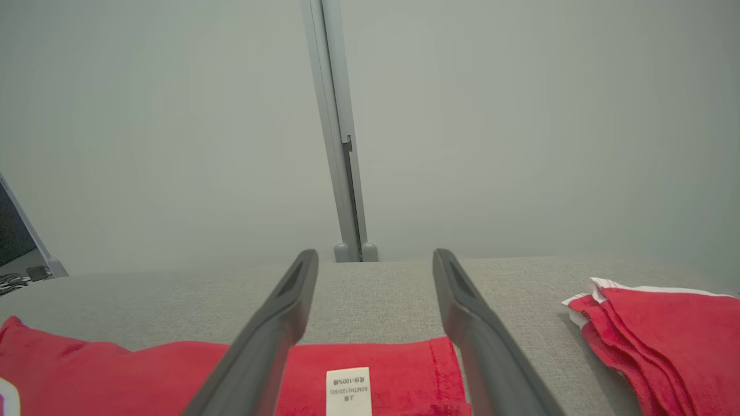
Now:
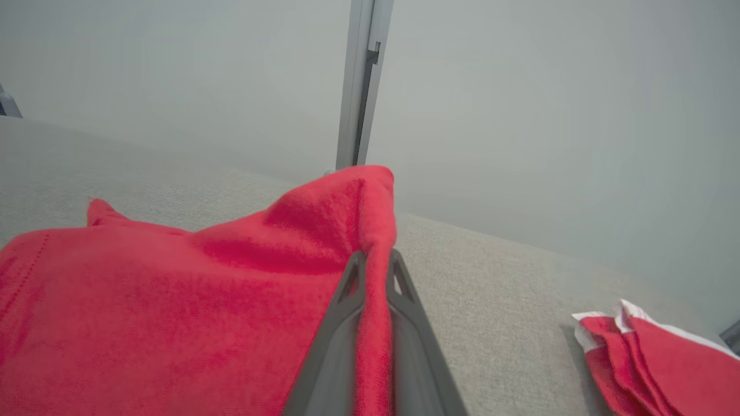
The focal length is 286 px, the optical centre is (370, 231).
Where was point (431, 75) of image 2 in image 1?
[398, 145]
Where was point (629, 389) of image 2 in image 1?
[614, 345]
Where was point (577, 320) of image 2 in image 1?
[566, 305]
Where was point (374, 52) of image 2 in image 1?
[348, 143]
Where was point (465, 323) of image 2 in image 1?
hidden
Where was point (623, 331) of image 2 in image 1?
[600, 302]
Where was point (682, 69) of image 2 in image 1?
[596, 75]
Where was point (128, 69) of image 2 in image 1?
[154, 211]
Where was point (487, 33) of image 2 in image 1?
[430, 102]
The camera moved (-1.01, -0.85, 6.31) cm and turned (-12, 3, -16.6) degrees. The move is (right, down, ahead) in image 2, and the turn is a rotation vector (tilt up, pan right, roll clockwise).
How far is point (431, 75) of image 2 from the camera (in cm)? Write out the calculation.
In image 1: (398, 145)
Lens distortion: small
Without the rotation = (398, 145) rotated by (12, -3, 16.6) degrees = (419, 87)
Shift in x = 419 − 431 = -12 px
Pixels from centre = 419 − 370 = 49 px
Depth = (focal length × move right − pixels from centre × move ahead) / shift = (286 × (-1.01) − 49 × 6.31) / (-12) = (-288.86 − 309.19) / (-12) = -598.05 / (-12) = 49.8 cm
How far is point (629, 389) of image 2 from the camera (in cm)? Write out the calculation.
In image 1: (614, 345)
Lens distortion: too large to triangulate
Estimated depth ≈ 15.2 cm
